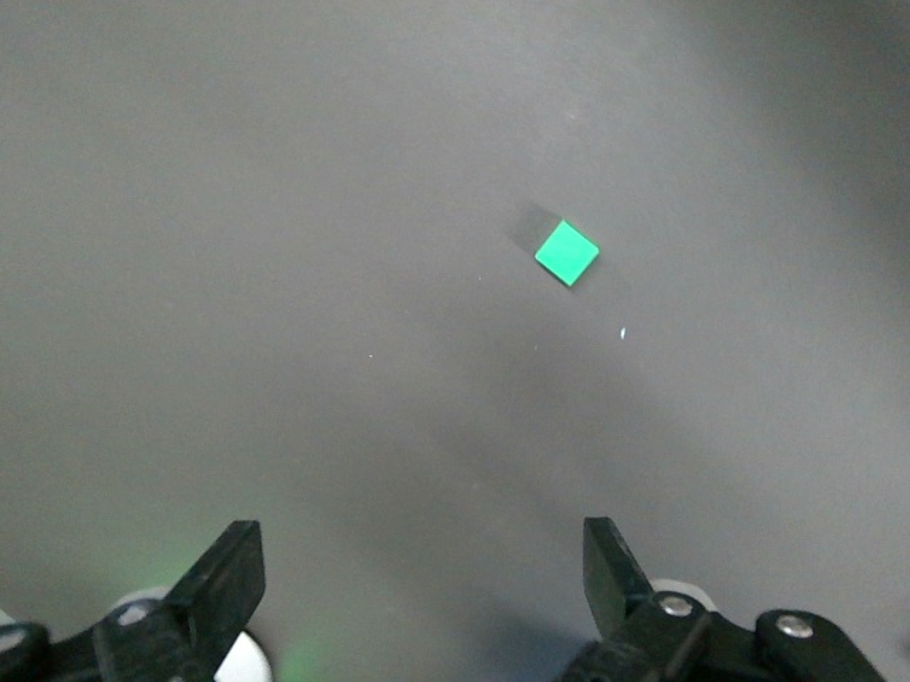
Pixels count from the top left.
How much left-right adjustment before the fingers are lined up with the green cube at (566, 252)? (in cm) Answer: right 9.5 cm
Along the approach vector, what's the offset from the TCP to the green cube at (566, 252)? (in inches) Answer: 11.3 in
